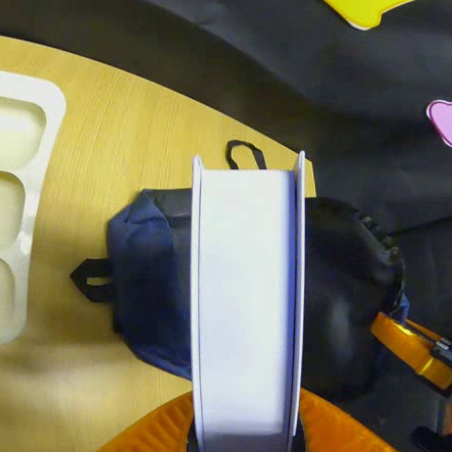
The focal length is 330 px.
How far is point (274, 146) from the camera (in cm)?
70.4
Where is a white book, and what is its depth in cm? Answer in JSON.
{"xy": [248, 201], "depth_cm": 11.2}
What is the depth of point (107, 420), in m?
0.343
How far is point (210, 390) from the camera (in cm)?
10.9
